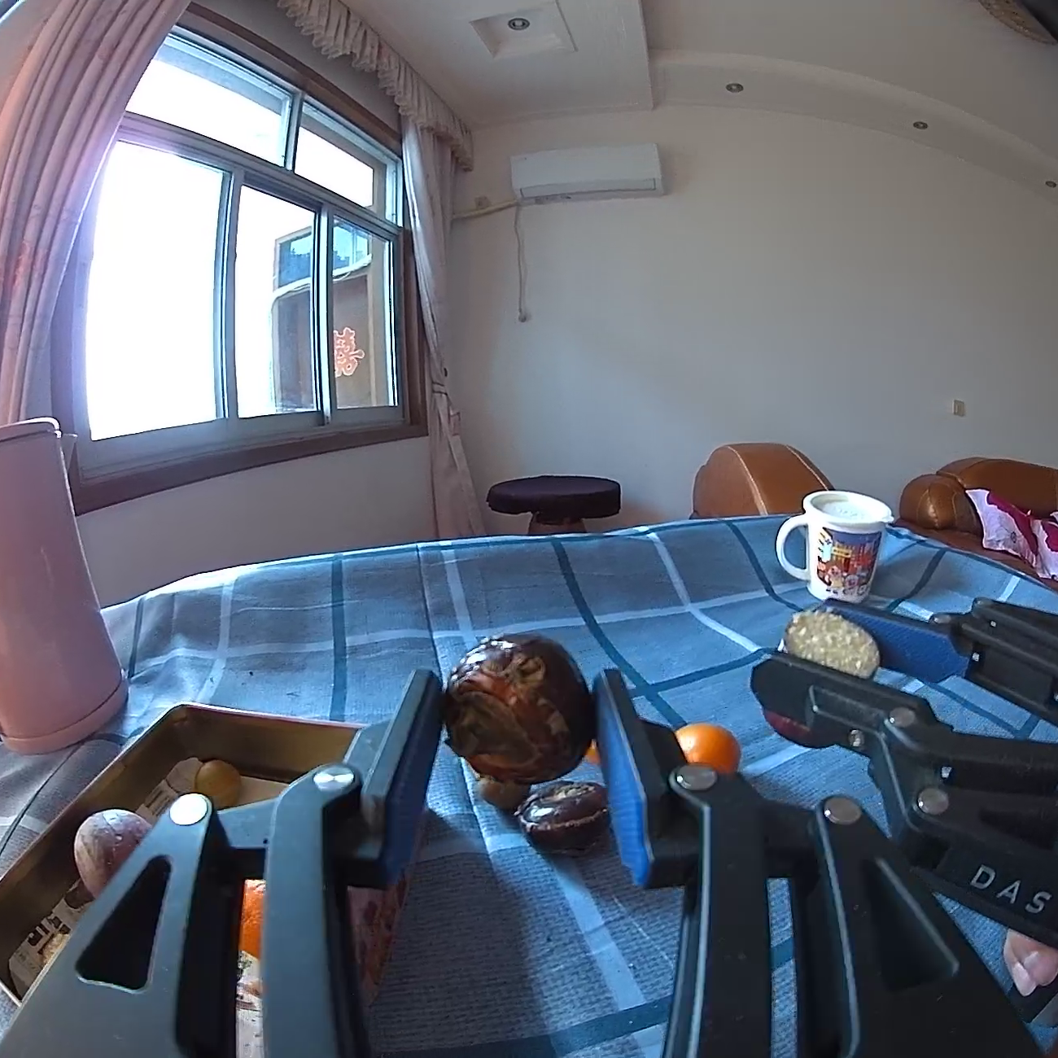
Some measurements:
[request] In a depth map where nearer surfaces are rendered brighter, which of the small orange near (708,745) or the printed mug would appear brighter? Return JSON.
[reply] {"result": "the small orange"}
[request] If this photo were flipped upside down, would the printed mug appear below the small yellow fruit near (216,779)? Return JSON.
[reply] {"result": "yes"}
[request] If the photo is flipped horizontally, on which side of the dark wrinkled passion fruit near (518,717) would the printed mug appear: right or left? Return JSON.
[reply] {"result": "left"}
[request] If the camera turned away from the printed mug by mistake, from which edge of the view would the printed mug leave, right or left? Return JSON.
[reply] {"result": "right"}
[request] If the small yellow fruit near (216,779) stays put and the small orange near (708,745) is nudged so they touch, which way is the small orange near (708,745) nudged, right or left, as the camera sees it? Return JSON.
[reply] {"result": "left"}
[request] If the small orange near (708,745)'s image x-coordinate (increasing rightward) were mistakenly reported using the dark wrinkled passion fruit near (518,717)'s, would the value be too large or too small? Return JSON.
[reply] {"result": "too small"}
